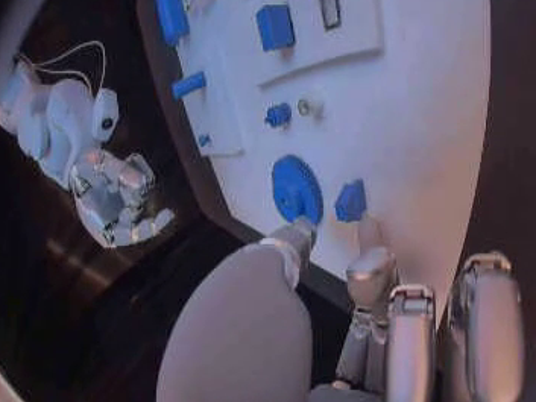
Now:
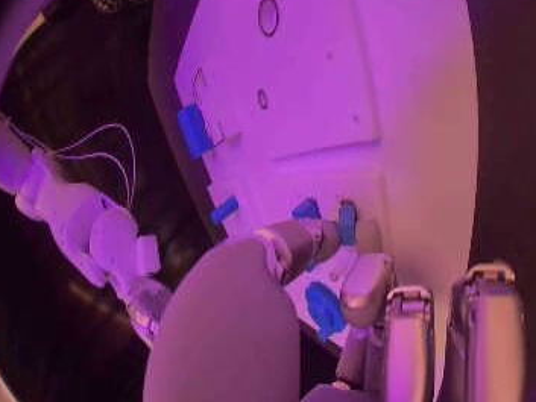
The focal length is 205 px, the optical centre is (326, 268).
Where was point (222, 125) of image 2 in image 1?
out of view
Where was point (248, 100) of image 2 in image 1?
out of view
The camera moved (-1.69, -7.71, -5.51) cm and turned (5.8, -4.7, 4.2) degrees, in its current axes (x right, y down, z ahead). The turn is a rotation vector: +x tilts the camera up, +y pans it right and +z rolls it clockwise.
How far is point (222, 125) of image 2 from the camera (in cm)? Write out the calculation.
Same point in image 1: out of view, so can't triangulate
Depth by eye: about 17.7 cm
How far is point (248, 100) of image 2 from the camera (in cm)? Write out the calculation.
Same point in image 1: out of view, so can't triangulate
Depth by eye: about 15.1 cm
